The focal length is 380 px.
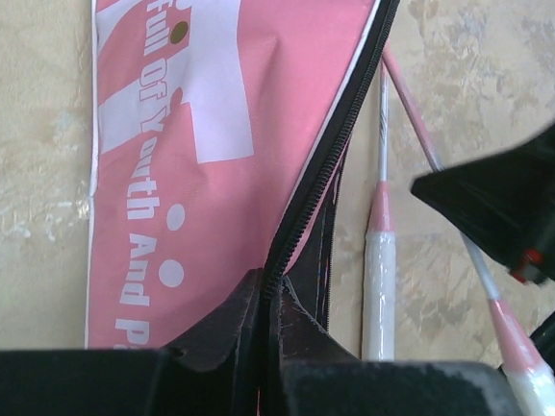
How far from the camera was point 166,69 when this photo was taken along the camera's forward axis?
0.183m

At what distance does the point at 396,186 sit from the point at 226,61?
0.743ft

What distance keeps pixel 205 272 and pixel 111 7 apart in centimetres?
18.1

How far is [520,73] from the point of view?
443 millimetres

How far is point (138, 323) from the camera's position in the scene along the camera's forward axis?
16.7 centimetres

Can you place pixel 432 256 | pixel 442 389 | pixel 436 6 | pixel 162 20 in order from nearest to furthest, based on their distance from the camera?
1. pixel 442 389
2. pixel 162 20
3. pixel 432 256
4. pixel 436 6

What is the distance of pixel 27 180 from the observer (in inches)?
8.62

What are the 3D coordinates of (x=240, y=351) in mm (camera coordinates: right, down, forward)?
(-8, 31, 80)

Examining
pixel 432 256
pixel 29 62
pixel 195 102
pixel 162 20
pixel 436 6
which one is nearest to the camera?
pixel 195 102

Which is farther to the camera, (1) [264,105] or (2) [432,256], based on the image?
(2) [432,256]

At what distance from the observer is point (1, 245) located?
0.690 feet

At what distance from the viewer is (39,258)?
8.54 inches

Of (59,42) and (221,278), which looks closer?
(221,278)

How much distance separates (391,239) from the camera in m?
0.300

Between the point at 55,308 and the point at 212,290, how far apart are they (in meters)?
0.126

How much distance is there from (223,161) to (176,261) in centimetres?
4.7

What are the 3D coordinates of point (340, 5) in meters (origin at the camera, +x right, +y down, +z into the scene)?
(0.024, -0.076, 0.141)

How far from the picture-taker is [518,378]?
171mm

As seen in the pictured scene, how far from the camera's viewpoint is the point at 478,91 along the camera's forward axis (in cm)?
40.4

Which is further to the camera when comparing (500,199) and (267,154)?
(500,199)

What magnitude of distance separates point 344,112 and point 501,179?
0.116 metres

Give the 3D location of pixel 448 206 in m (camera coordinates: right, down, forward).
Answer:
(0.105, -0.001, 0.225)

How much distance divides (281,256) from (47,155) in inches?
6.99
